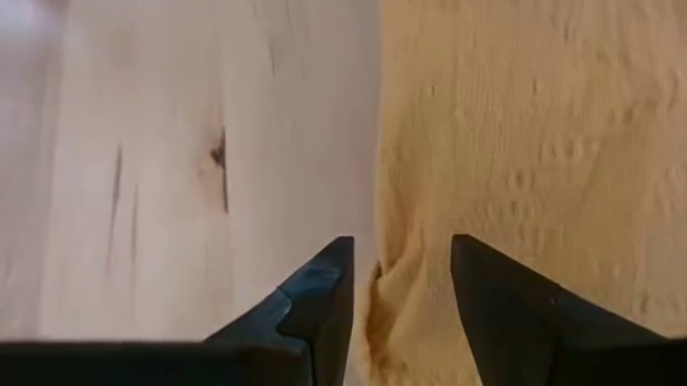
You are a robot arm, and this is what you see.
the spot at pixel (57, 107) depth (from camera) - 20.8 cm
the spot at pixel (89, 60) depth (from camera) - 21.2 cm
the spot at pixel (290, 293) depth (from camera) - 7.1 cm
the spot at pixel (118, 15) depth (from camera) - 21.6 cm
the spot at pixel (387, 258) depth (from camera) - 14.9 cm
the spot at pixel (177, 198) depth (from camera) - 18.4 cm
